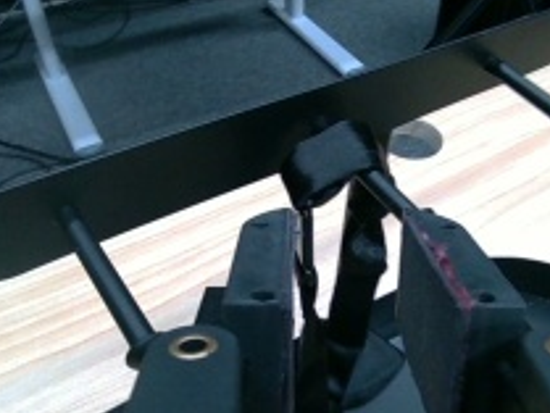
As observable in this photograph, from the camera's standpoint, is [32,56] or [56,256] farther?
[32,56]

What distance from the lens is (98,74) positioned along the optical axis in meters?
1.60

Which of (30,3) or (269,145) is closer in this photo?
(269,145)

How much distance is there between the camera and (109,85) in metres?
1.56

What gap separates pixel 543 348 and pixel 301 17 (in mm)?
1804

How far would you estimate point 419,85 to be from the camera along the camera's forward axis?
0.542 ft

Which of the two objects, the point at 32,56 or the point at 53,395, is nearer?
the point at 53,395

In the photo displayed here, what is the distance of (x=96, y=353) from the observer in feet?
1.02

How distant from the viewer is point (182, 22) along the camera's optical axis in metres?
1.80

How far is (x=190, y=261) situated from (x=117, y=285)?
247 millimetres

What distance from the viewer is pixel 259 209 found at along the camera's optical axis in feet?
1.26

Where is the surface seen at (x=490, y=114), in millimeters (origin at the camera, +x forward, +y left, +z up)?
(457, -174, 74)

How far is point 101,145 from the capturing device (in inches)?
54.26

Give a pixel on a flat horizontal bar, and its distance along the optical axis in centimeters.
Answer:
(261, 132), 14.1 centimeters

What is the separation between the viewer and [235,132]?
0.447 feet

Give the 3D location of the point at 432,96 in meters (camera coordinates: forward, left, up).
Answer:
(0.172, -0.048, 0.033)

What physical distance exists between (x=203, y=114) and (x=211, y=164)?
1.37 m

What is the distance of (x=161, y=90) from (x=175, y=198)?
4.833 feet
